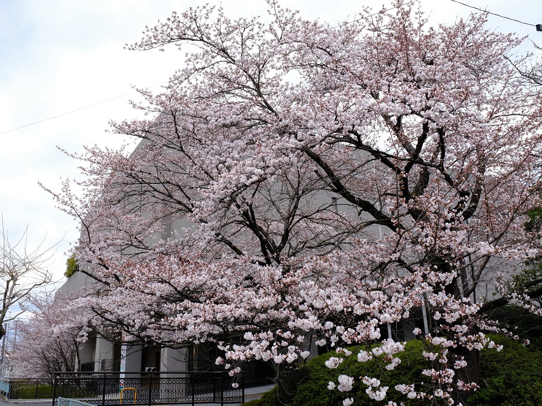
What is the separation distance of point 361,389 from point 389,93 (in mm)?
6005

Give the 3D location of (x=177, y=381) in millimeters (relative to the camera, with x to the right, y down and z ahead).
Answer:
(-3090, 5903, 14458)

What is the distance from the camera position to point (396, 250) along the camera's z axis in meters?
6.69

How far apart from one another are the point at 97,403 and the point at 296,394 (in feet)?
21.8

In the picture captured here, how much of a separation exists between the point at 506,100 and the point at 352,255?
5.13m

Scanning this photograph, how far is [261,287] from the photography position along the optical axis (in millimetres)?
7787

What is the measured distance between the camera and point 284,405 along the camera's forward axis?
32.7 feet

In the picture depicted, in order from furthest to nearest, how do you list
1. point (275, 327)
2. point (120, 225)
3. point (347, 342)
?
point (120, 225)
point (275, 327)
point (347, 342)

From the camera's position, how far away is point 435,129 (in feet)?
24.9

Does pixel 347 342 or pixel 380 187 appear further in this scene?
pixel 380 187

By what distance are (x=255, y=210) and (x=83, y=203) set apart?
4.88 m

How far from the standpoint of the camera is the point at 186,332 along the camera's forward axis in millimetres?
7858

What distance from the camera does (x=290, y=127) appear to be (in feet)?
26.7

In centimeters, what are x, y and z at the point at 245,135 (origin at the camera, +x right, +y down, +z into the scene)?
(-56, -147, 962)

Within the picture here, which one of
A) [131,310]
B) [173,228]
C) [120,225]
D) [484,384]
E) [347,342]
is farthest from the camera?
[173,228]

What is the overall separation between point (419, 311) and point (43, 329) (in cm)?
1801

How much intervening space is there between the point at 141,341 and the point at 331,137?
607 centimetres

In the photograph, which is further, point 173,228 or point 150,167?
point 173,228

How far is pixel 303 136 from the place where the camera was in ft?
24.4

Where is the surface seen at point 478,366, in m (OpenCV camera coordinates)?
(3.66, 2.87, 7.81)

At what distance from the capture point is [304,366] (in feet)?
34.0

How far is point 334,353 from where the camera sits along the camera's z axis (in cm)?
1058

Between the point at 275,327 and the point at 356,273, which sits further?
the point at 356,273
